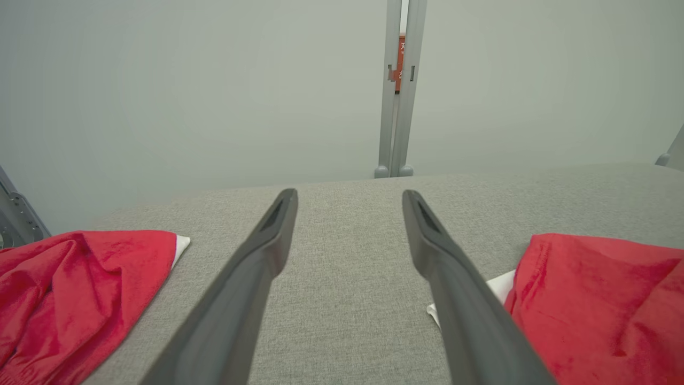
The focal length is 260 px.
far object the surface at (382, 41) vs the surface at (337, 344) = surface at (382, 41)
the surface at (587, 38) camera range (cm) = 59.9
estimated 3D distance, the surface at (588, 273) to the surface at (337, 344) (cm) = 21.8
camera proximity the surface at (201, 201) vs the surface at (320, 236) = surface at (320, 236)
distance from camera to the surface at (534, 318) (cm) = 19.2
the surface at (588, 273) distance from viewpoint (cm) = 21.4
